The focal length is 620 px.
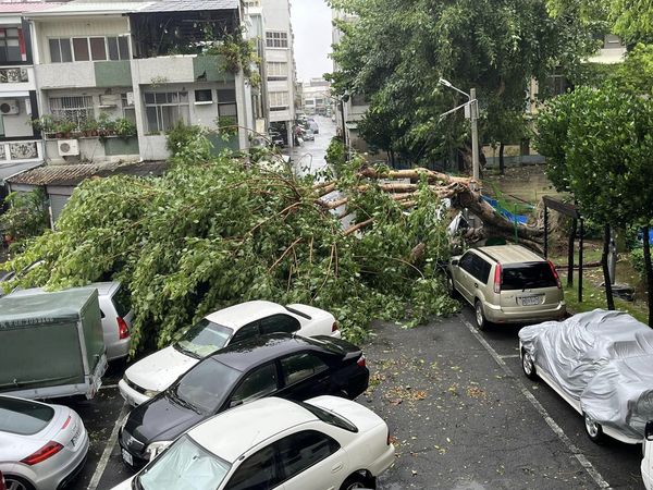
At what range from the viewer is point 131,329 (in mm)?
12375

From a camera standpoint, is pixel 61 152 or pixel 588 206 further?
pixel 61 152

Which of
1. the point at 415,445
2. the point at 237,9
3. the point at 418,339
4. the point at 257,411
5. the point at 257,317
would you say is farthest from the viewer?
the point at 237,9

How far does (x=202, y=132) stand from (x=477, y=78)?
42.5 feet

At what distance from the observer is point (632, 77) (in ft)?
101

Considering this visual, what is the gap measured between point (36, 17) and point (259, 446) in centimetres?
2625

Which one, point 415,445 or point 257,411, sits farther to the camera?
point 415,445

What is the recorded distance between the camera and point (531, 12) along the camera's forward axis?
83.0 ft

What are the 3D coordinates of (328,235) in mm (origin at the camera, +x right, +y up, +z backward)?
(38, 215, -14461)

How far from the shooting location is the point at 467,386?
419 inches

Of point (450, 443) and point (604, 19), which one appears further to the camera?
point (604, 19)

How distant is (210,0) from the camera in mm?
26172

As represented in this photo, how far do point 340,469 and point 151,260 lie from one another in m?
7.56

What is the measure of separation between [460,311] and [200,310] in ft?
19.8

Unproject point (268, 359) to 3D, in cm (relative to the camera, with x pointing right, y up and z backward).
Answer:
(-80, -158, -855)

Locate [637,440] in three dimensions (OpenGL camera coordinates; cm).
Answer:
(388, -244, -777)

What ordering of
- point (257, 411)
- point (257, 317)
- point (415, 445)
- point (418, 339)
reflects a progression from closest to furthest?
point (257, 411)
point (415, 445)
point (257, 317)
point (418, 339)

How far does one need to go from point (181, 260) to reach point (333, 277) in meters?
3.26

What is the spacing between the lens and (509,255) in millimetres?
13164

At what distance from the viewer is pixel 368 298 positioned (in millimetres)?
14242

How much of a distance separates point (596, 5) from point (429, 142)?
11162 millimetres

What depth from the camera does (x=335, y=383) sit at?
360 inches

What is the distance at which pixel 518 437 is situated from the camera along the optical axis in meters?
8.91
